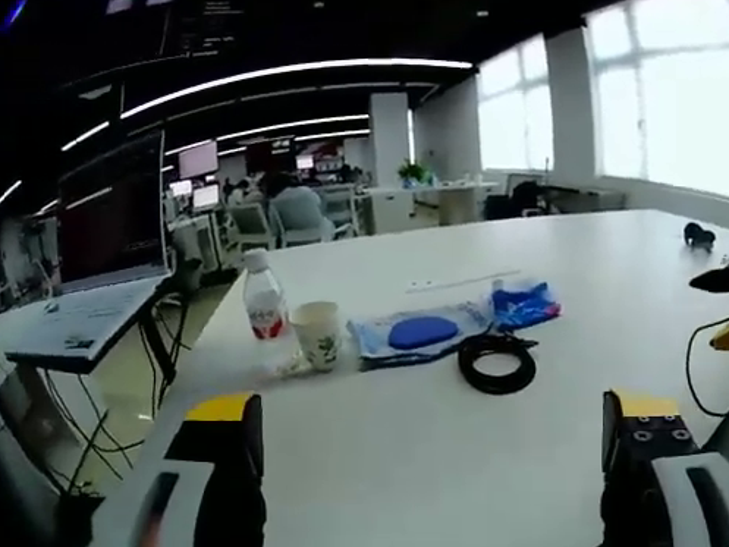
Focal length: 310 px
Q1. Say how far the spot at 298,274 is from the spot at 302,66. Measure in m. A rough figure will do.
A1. Around 3.9 m

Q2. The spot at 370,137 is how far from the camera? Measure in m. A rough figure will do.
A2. Around 5.7 m

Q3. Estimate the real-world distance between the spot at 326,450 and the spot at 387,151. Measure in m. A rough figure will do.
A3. Around 5.9 m

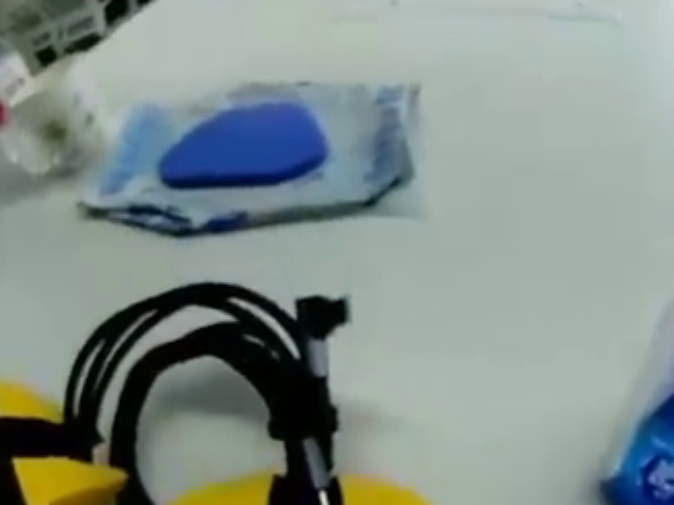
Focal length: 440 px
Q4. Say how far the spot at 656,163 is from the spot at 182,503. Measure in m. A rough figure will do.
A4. Around 0.3 m

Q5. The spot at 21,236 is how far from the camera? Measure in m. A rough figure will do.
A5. Around 0.3 m

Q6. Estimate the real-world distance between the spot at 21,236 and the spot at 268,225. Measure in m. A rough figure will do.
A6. Around 0.2 m

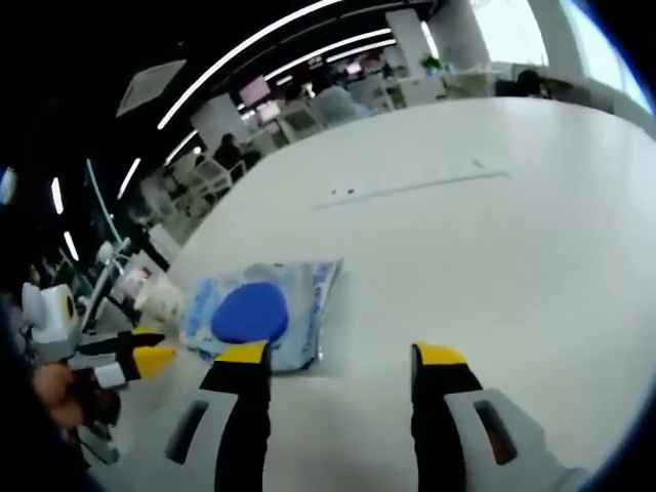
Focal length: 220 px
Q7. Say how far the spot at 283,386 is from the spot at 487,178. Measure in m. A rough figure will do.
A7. Around 0.3 m

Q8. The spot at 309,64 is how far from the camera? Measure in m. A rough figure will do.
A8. Around 2.2 m

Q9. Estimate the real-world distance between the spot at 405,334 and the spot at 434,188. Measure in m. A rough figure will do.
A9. Around 0.2 m

